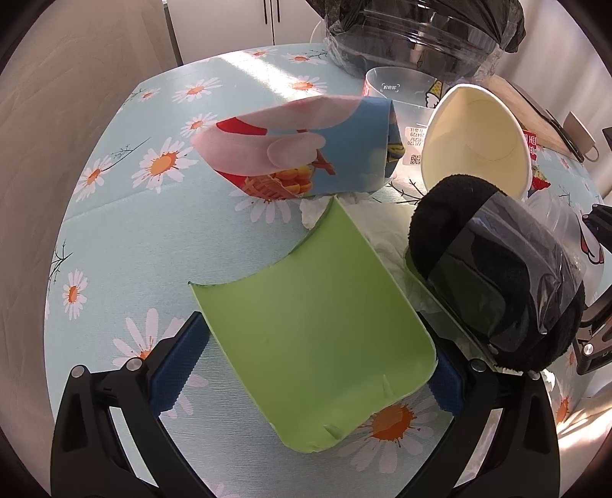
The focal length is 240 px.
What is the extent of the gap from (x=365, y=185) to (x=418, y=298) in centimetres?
6.9

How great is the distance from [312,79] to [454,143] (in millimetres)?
193

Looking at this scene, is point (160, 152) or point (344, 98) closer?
point (344, 98)

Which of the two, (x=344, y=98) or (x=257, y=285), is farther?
(x=257, y=285)

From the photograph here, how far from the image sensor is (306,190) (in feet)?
0.43

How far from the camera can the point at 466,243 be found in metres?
0.06

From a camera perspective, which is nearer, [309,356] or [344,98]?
[344,98]

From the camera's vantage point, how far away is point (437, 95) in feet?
0.43

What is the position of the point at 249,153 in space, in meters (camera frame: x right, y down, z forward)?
(-0.026, -0.044, 0.099)

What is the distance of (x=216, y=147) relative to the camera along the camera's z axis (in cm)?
9.4

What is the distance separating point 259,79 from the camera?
219mm

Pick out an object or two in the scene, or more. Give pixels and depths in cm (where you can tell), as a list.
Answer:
- colourful snack packet (306,149): 9.8 cm
- black bag (416,35)
- cream paper cup (478,141): 8.6 cm
- clear plastic cup (397,91)

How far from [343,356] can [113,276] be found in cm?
15.4

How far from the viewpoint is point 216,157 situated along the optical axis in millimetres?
99

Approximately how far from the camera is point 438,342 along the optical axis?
3.16 inches

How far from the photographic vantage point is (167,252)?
0.423 feet

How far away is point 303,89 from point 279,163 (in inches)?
6.26

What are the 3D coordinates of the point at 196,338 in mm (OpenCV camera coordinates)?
(-50, 41, 93)
